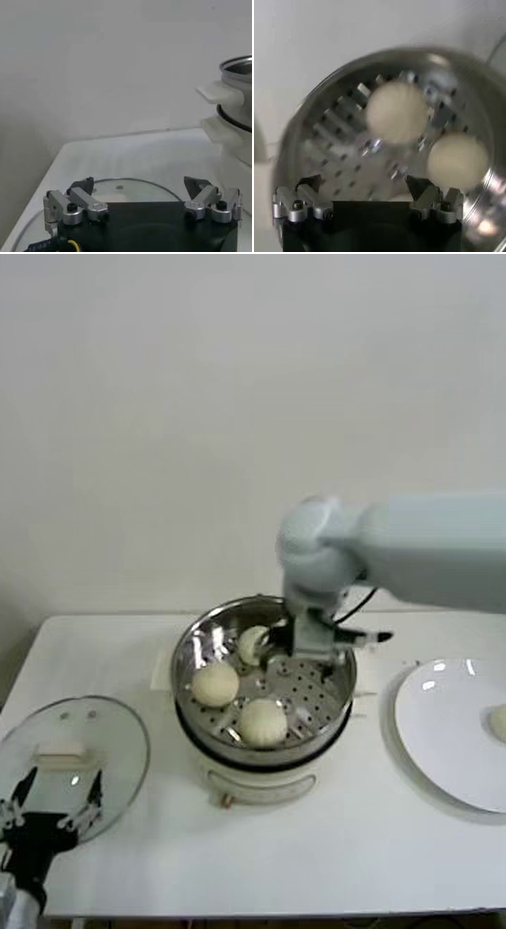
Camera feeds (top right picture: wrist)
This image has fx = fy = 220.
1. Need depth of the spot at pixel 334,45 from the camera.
~398 mm.
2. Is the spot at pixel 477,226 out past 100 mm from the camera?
Yes.
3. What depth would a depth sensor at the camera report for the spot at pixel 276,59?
~382 mm.
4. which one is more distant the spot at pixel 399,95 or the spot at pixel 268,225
The spot at pixel 268,225.
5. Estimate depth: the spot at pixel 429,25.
~425 mm.
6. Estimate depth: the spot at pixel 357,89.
~289 mm.
